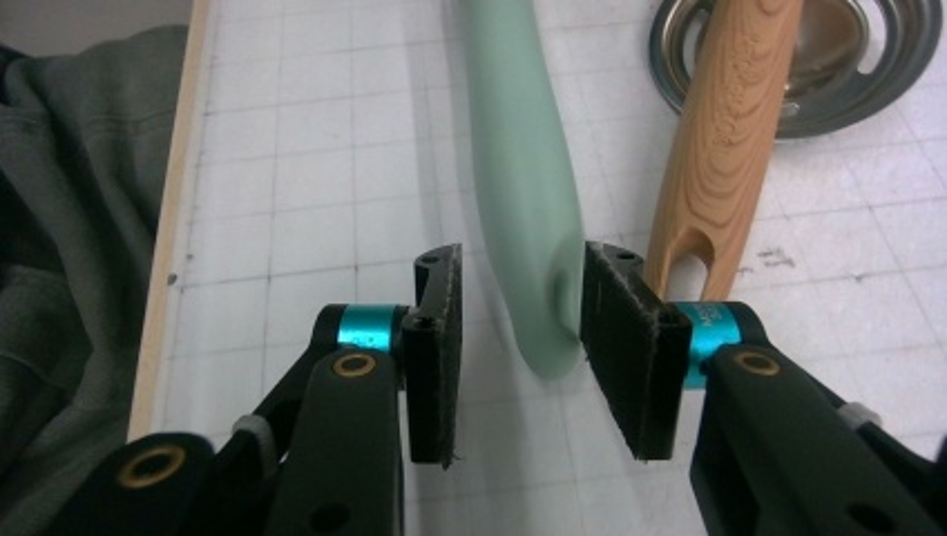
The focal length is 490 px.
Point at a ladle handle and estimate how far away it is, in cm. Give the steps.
Location: (724, 137)
Edge pixels: (678, 134), (766, 158)
Apparent size = √((766 - 678)² + (158 - 134)²) = 91 px
Actual size ≈ 2.2 cm
Distance = focal length × actual size / apparent size = 490 × 2.2 / 91 = 11.8 cm
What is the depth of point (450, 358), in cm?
7.8
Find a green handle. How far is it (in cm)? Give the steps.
Location: (528, 195)
Edge pixels: (476, 194), (573, 178)
Apparent size = √((573 - 476)² + (194 - 178)²) = 98 px
Actual size ≈ 2.1 cm
Distance = focal length × actual size / apparent size = 490 × 2.1 / 98 = 10.5 cm
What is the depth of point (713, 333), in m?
0.07
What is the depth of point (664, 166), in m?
0.14
